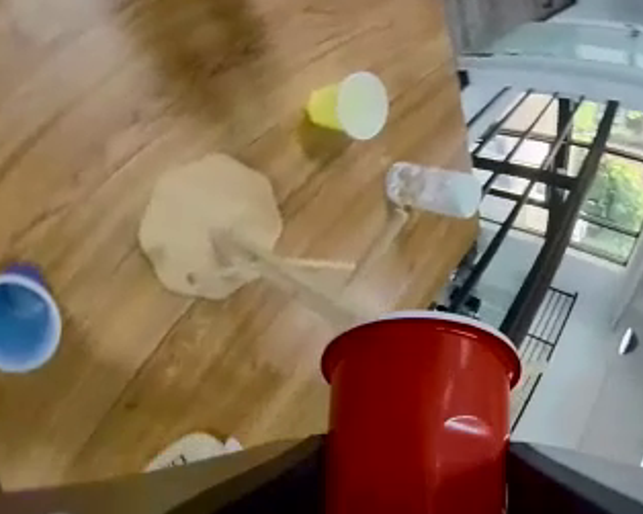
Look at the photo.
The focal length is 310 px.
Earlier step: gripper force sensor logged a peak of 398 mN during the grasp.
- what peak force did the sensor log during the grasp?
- It logged a peak of 398 mN.
- The spot at column 422, row 232 and the point near column 619, row 199: which one is nearer to the camera?
- the spot at column 422, row 232
- Does the spot at column 211, row 381 lie beyond 0.2 m of the camera? Reply YES or NO.
- YES
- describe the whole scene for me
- A wrist camera looks at a wood-grain tabletop with several cups on it and one cup held right in front of the camera. A flat beige patch with a rounded, irregular outline sits near the middle of the table. Past the table edge there are dark metal bars and bright windows with greenery outside.
- From where the camera stands, is the spot at column 285, row 197 or the spot at column 437, row 275 closer?
- the spot at column 285, row 197
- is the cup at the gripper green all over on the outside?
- No, the outside of that cup is red, with a white rim.
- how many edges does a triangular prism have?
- 9 edges
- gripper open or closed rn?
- It's closed around a cup, with the jaws on either side of it.
